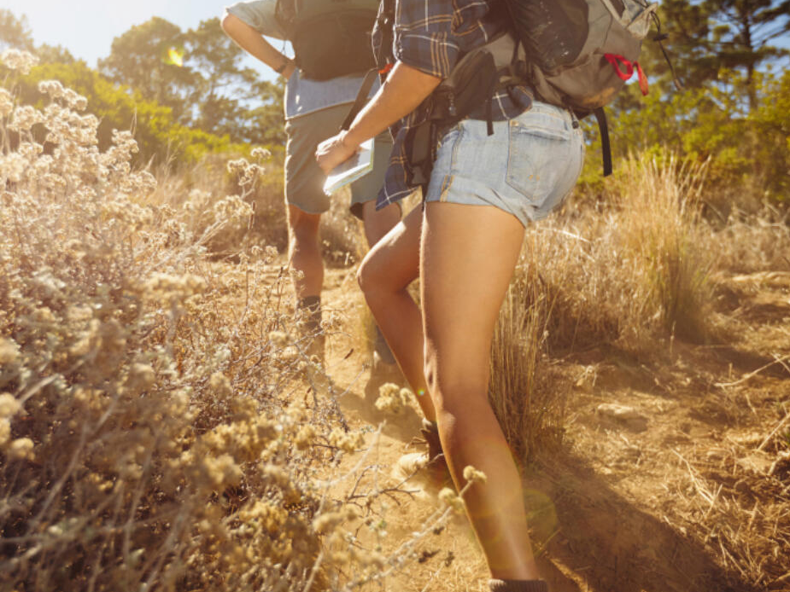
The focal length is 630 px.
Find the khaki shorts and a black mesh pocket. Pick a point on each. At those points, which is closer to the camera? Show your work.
Khaki shorts: at (313, 174), depth ≈ 233.9 cm
Black mesh pocket: at (546, 10), depth ≈ 113.7 cm
Depths: 113.7 < 233.9
Answer: black mesh pocket
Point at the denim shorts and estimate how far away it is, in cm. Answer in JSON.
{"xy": [511, 162], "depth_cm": 117.8}
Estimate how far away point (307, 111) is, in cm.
226.2
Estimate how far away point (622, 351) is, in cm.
261.2
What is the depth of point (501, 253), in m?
1.173
